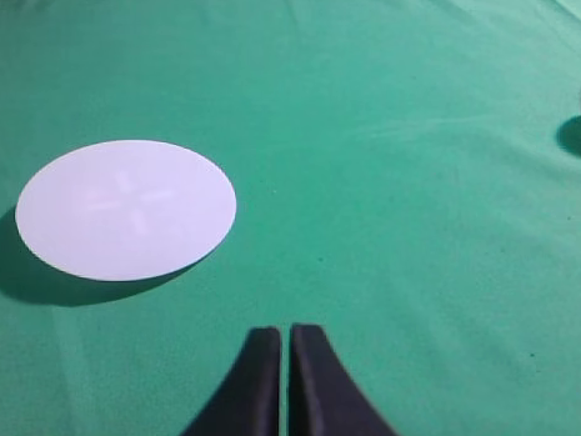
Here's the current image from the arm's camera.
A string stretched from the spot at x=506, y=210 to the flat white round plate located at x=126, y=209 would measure 8.1 inches.
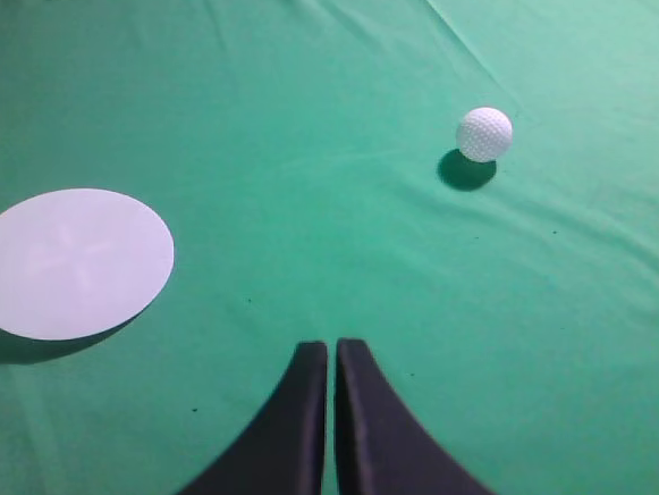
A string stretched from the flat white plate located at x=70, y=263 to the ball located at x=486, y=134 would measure 11.3 inches.
